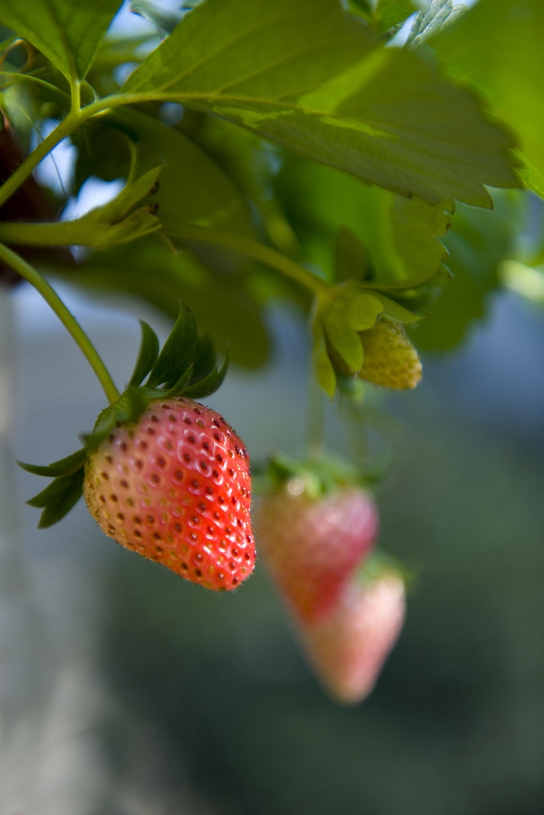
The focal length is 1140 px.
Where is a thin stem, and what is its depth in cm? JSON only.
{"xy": [254, 252], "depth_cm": 21.4}
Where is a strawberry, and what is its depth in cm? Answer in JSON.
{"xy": [163, 468], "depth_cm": 19.4}
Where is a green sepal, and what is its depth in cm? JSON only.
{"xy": [312, 474], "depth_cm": 31.0}
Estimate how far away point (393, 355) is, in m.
0.206
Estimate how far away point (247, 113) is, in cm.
18.3
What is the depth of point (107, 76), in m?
0.253
